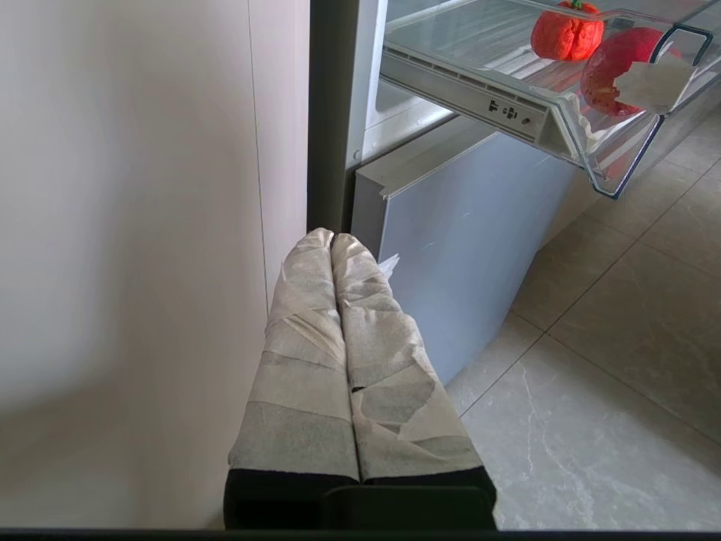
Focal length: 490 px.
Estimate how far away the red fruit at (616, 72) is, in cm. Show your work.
Actual size ≈ 8.5 cm
Edge pixels: (605, 113), (630, 28)
Apparent size = √((630 − 605)² + (113 − 28)²) = 89 px
Distance from the camera = focal length × actual size / apparent size = 490 × 8.5 / 89 = 46.8 cm
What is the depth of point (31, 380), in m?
0.440
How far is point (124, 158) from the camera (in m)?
0.378
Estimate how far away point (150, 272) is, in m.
0.465
